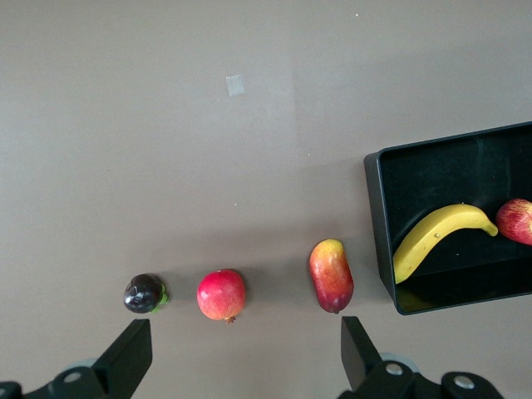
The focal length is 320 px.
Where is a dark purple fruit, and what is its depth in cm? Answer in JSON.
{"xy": [145, 293], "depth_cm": 51.5}
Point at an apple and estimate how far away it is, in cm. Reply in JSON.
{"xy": [517, 221], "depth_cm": 47.9}
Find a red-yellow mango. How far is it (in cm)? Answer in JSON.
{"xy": [332, 275], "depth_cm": 50.6}
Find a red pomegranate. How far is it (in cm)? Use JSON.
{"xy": [222, 294], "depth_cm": 50.1}
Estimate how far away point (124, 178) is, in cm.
53.4
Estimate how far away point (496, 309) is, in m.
0.563
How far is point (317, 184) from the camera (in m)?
0.532
